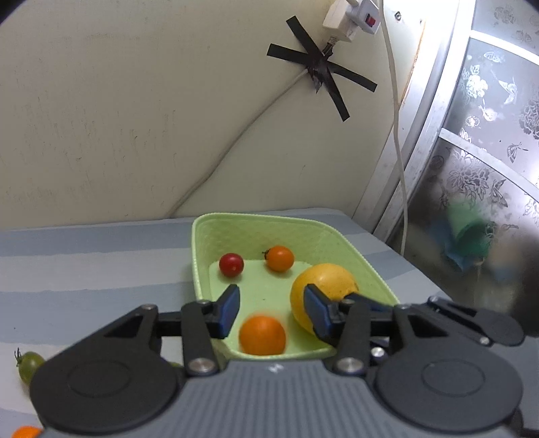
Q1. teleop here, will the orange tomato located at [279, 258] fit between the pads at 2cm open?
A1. nope

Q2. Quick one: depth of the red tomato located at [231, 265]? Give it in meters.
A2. about 0.244m

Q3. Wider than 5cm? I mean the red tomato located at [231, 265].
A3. nope

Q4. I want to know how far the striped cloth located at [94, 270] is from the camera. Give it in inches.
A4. about 8.1in

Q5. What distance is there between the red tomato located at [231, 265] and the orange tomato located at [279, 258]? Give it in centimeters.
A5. about 5.7cm

